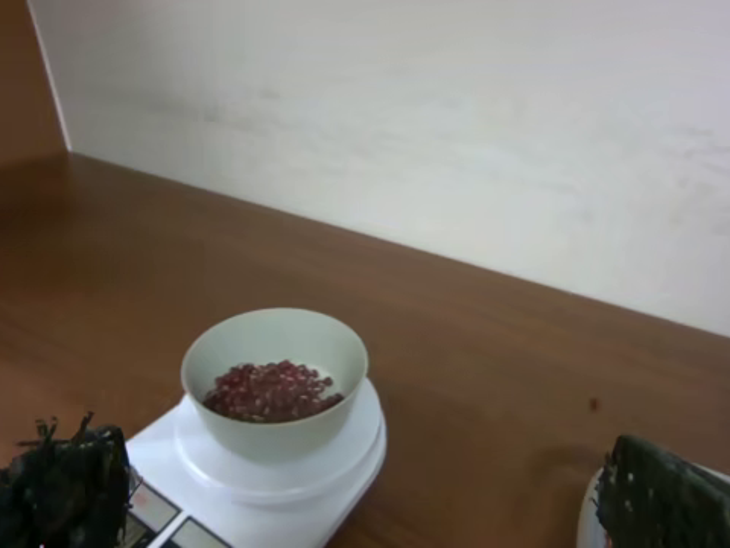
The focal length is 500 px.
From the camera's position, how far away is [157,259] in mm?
619

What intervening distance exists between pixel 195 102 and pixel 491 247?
51.4 centimetres

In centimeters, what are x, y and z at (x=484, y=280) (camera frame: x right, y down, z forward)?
(15.0, 0.8, 61.5)

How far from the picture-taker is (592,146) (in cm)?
53.0

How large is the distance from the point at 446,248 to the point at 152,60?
22.04 inches

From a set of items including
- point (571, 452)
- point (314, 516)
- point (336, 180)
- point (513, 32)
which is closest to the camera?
point (314, 516)

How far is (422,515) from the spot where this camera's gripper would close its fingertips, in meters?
0.269

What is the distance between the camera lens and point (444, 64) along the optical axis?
1.880ft

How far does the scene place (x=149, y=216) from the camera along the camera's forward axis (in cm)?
73.5

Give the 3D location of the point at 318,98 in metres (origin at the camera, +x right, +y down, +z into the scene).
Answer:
(-0.062, -0.239, 0.671)

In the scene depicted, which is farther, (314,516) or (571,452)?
(571,452)

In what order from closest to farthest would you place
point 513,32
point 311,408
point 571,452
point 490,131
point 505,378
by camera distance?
point 311,408 < point 571,452 < point 505,378 < point 513,32 < point 490,131

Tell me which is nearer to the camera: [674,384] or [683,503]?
[683,503]

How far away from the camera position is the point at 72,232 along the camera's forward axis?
2.217ft

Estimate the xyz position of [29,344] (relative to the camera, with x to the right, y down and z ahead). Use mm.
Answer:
(-315, 66, 465)

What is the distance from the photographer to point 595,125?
519 millimetres

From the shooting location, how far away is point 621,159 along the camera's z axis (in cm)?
51.9

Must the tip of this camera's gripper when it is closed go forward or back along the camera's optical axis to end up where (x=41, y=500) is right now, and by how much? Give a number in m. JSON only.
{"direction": "back", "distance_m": 0.024}

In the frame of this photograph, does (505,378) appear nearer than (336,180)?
Yes

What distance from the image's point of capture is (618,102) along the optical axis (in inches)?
19.74

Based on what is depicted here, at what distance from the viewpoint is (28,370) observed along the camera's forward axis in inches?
17.08

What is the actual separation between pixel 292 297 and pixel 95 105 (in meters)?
0.630

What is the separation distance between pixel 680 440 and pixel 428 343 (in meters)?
0.230

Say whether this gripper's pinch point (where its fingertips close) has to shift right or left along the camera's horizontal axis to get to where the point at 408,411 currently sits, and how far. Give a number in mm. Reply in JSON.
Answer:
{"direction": "right", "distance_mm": 35}

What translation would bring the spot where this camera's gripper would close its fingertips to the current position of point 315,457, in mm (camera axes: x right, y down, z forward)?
(-32, 82, 219)

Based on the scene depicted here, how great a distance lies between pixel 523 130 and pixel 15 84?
0.898m

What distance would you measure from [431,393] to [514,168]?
0.296 meters
